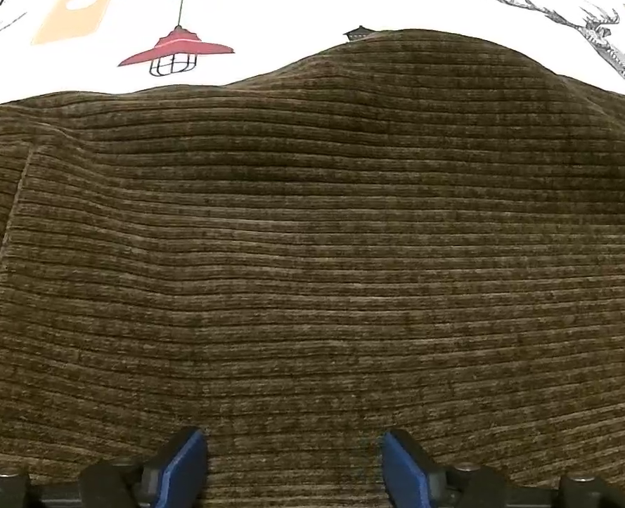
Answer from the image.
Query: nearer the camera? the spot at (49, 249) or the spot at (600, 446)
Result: The spot at (600, 446).
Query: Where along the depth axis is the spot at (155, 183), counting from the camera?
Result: ~209 mm.
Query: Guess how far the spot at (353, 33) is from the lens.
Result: ~361 mm.
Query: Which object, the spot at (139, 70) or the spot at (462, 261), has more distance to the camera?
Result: The spot at (139, 70).
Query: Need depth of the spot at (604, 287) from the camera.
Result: ~197 mm.
